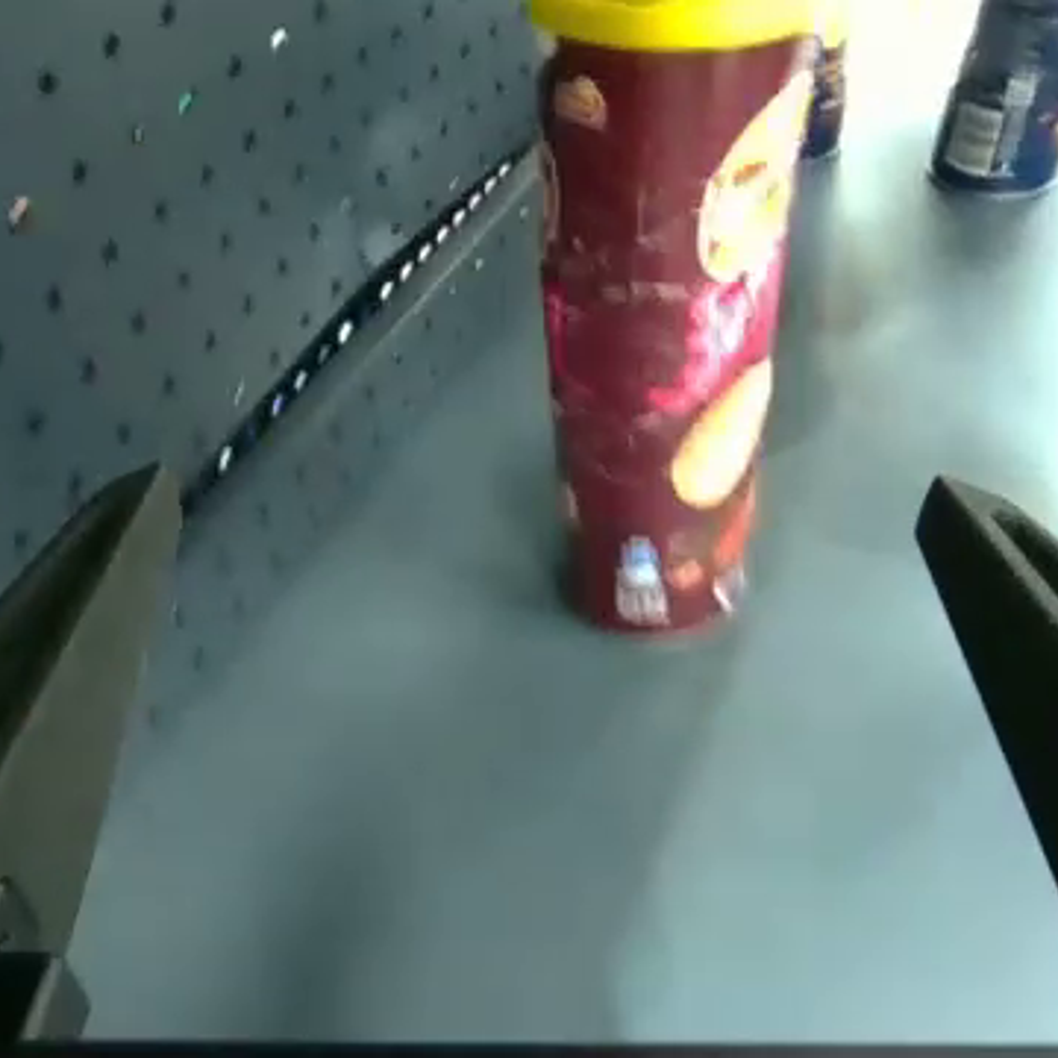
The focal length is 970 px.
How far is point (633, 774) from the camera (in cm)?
31.3
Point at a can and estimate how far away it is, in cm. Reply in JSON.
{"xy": [677, 77], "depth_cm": 20.1}
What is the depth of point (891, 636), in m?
0.342
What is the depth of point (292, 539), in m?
0.378
